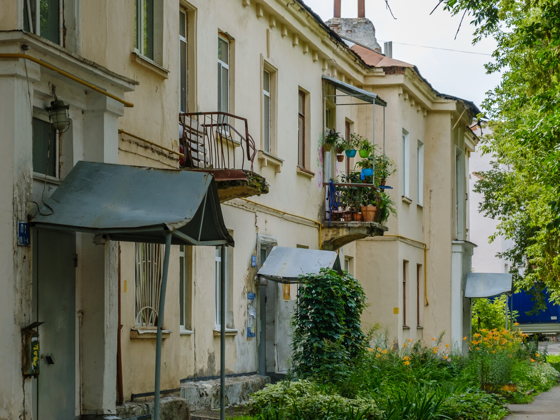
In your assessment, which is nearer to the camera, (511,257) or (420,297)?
(420,297)

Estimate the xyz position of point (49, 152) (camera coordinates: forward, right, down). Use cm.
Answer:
(962, -229, -57)

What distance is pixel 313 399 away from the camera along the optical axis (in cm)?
1363

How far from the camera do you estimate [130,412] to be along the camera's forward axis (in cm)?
1112

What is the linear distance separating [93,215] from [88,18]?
2.70 m

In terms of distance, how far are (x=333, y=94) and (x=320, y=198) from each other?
273 centimetres

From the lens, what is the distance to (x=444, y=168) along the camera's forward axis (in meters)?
28.5

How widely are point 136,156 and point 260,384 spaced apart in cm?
662

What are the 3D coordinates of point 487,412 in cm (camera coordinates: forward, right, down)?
(1605, 351, 343)

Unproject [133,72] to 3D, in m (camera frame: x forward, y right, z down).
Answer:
(11.79, -1.77, -1.66)

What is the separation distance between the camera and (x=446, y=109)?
28.9m

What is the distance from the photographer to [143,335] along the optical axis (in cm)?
1212

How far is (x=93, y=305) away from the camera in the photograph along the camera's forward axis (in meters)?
9.93

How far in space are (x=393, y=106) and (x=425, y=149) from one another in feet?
13.2

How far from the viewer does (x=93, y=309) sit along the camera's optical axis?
992 centimetres

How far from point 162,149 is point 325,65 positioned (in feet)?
34.2

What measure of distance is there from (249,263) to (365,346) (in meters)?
2.77

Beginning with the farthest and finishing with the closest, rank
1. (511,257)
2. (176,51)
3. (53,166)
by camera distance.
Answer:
(511,257), (176,51), (53,166)

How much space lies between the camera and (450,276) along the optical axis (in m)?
28.6

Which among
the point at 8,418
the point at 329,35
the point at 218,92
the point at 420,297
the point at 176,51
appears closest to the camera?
the point at 8,418

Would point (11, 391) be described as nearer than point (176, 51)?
Yes

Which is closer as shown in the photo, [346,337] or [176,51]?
[176,51]

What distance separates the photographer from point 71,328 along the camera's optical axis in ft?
31.8
